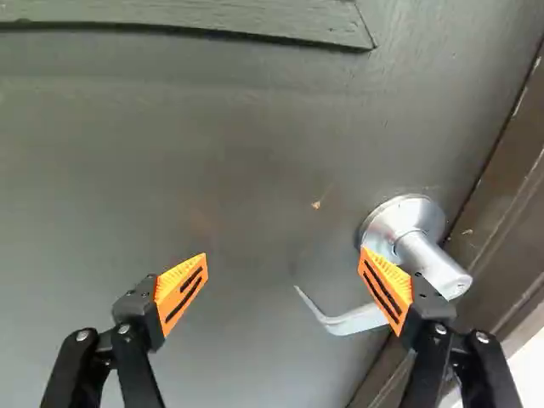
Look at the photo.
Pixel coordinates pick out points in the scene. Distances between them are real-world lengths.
Query: distance from point (x=425, y=353) to point (x=399, y=294)? Tell me briefly.
Result: Best guess: 3.6cm.
Query: distance point (x=145, y=315) and point (x=97, y=393)
Answer in a sentence.
Result: I get 3.8cm.
Query: Straight-line distance, point (x=160, y=324) to point (x=80, y=382)? Tell me briefly.
Result: Approximately 4.0cm.
Query: Range to point (x=97, y=393)? Tell me briefly.
Result: About 9.3cm.
Query: Of point (x=160, y=324) and point (x=80, y=382), which one is farther from the camera? Tell me briefly.
Result: Probably point (x=160, y=324).
